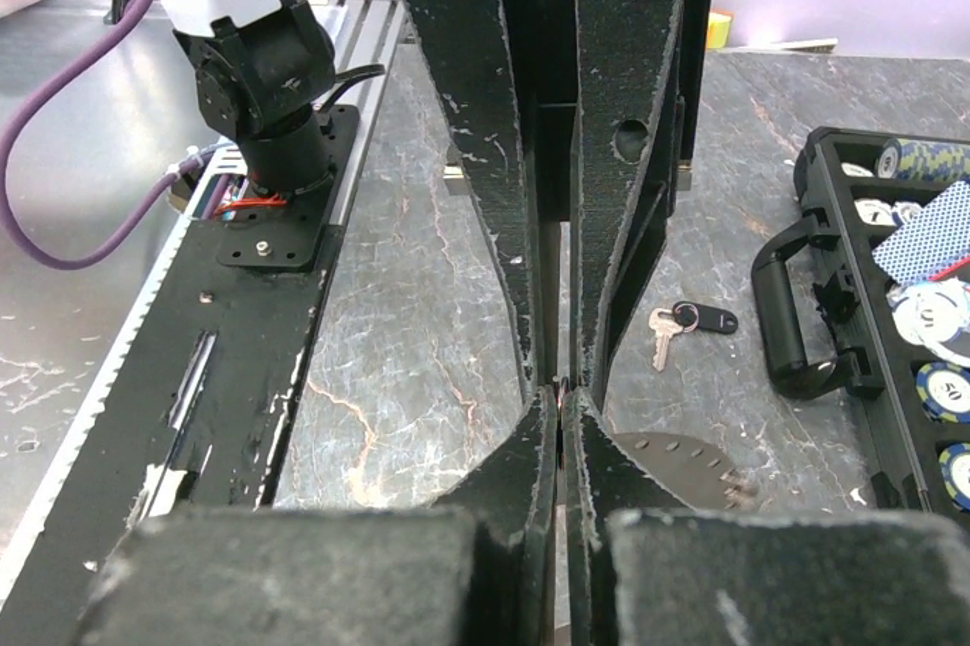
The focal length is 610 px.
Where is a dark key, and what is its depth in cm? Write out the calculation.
Location: (697, 317)
Edge pixels: (673, 315), (736, 320)
Size in pixels = sqrt((736 - 673)**2 + (320 - 315)**2) = 63 px
Real size ~ 4.7 cm
Distance = focal length * real size / size in pixels = 610 * 4.7 / 63 = 45.5 cm
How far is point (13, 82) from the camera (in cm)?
57.8
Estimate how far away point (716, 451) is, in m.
0.385
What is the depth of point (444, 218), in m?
0.495
